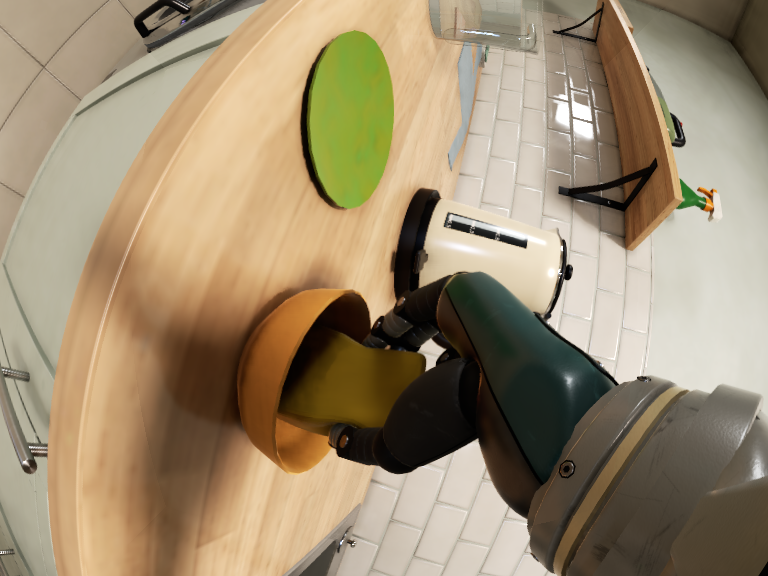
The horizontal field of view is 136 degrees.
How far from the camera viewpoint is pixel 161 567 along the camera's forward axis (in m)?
0.106

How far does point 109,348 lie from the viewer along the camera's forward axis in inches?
3.52

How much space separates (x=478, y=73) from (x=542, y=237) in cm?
73.5

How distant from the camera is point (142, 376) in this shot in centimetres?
10.6

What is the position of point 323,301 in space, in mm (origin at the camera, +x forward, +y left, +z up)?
(161, 30, -7)

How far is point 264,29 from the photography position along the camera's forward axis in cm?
12.2

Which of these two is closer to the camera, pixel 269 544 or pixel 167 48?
pixel 269 544

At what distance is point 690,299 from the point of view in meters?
0.541

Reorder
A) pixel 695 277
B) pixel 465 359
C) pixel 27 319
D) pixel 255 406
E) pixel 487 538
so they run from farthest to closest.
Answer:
pixel 695 277, pixel 487 538, pixel 27 319, pixel 255 406, pixel 465 359

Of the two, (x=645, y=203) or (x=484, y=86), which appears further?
(x=484, y=86)

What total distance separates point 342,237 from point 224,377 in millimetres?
146

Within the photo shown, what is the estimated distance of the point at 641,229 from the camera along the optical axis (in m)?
0.537

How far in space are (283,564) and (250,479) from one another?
198 mm

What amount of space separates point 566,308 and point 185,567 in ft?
2.418

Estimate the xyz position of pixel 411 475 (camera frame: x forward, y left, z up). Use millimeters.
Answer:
(596, -57, -392)

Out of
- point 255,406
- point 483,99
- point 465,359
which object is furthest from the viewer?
point 483,99

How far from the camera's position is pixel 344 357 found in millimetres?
189

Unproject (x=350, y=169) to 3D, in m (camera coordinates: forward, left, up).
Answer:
(0.237, 0.026, 0.091)

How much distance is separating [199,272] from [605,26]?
141.1 cm

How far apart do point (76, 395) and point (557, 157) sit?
3.147ft

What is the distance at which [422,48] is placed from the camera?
12.76 inches

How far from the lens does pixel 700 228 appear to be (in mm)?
573

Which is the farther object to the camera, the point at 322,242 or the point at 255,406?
the point at 322,242
